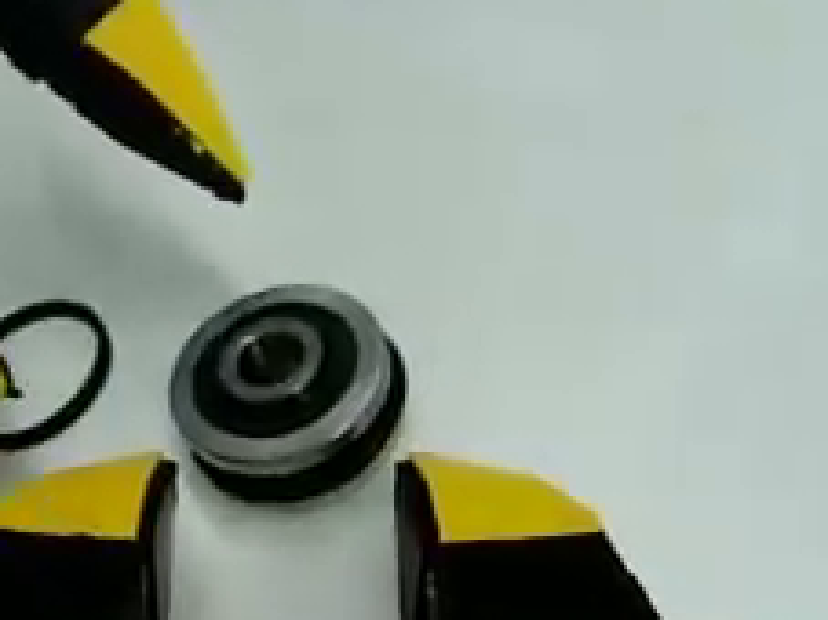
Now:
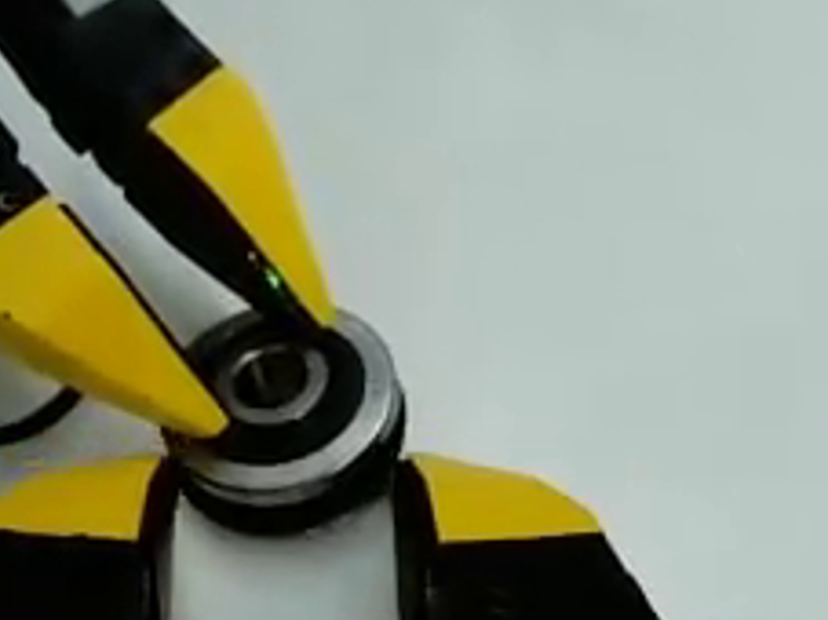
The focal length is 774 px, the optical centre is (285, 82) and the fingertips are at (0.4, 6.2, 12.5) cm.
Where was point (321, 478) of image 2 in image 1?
[319, 447]
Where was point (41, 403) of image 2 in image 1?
[62, 402]
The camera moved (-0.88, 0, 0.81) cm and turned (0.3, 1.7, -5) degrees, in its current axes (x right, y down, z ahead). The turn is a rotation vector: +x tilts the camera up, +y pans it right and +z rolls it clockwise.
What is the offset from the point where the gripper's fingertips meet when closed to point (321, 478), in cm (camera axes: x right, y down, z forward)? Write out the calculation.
In image 1: (319, 447)
Lens distortion: large, but it has little effect on this depth
Without the rotation = (319, 447) rotated by (-0.3, -1.7, 5) degrees = (264, 452)
Disparity in x = 264 - 321 = -57 px
Pixels from centre = 264 - 285 = -21 px
Depth = (focal length × move right - pixels from centre × move ahead) / disparity = (774 × (-0.88) - (-21) × 0.81) / (-57) = (-681.12 - (-17.01)) / (-57) = -664.11 / (-57) = 11.7 cm
Right of the camera ≈ 0.6 cm
Down from the camera ≈ 6.7 cm
Offset = (right, down, depth) - fingertips = (0.6, 6.7, 11.7) - (0.4, 6.2, 12.5) = (0.2, 0.5, -0.8) cm
If I closed now, would that point be between the fingertips? yes
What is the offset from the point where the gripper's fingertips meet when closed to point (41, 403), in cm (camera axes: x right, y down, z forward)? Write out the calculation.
In image 1: (62, 402)
Lens distortion: large, but it has little effect on this depth
Without the rotation = (62, 402) rotated by (-0.3, -1.7, 5) degrees = (9, 388)
Disparity in x = 9 - 41 = -32 px
Pixels from centre = 9 - 285 = -276 px
Depth = (focal length × move right - pixels from centre × move ahead) / disparity = (774 × (-0.88) - (-276) × 0.81) / (-32) = (-681.12 - (-223.56)) / (-32) = -457.56 / (-32) = 14.3 cm
Right of the camera ≈ -5.0 cm
Down from the camera ≈ 6.6 cm
Offset = (right, down, depth) - fingertips = (-5.0, 6.6, 14.3) - (0.4, 6.2, 12.5) = (-5.4, 0.4, 1.8) cm
If I closed now, would that point be between the fingertips? no
